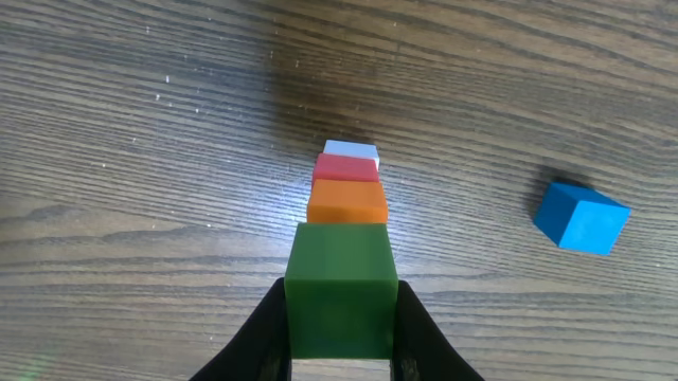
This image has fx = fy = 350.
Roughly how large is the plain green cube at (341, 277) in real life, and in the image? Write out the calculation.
Actual size ≈ 3.6 cm
Edges: (341, 224), (341, 358)
Size in pixels = 358 − 224 = 134 px
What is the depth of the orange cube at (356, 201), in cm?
11.8
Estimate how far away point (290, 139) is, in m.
0.18
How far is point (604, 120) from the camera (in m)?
0.17
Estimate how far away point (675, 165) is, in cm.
18.0
